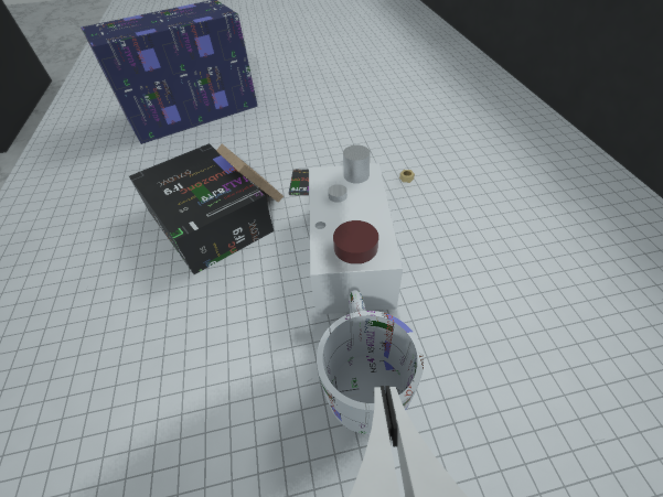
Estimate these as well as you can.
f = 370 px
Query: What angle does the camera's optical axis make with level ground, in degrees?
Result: 47°
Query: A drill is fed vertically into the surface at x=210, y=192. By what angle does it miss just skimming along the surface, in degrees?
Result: 90°
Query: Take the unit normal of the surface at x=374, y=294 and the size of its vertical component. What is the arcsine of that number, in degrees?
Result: 0°
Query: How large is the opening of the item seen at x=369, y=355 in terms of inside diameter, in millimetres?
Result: 63 mm
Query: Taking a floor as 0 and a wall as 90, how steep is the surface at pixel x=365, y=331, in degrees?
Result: 88°
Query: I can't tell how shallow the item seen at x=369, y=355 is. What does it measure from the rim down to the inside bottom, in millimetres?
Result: 59 mm
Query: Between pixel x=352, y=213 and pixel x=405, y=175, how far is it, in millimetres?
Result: 152 mm
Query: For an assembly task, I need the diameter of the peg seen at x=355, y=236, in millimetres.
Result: 38 mm
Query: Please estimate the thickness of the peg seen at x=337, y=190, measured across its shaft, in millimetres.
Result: 19 mm
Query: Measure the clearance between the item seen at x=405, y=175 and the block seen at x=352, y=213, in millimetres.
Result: 56 mm
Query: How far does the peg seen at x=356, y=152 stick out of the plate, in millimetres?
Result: 27 mm
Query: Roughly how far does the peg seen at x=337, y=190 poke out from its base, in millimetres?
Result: 7 mm
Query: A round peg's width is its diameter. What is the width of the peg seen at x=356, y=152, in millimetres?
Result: 27 mm
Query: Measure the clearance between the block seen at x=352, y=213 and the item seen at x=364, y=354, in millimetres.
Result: 8 mm
